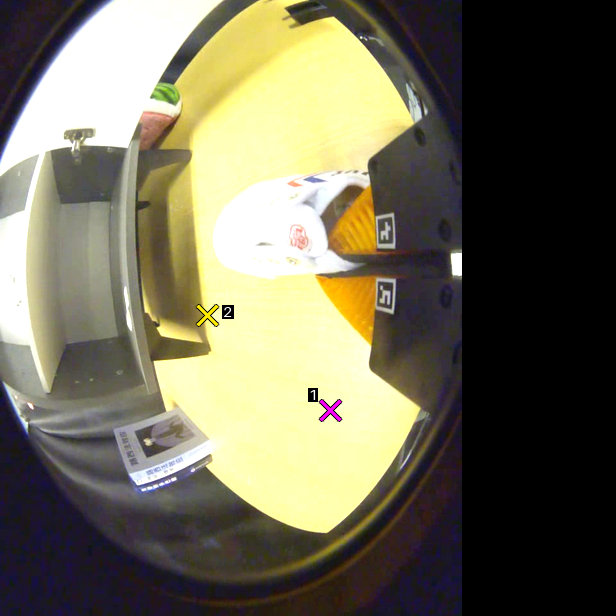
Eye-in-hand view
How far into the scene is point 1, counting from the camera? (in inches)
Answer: Estimated at 7in.
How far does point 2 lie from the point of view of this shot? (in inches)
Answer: It's 13in away.
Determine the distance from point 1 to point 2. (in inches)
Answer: It comes to 9in.
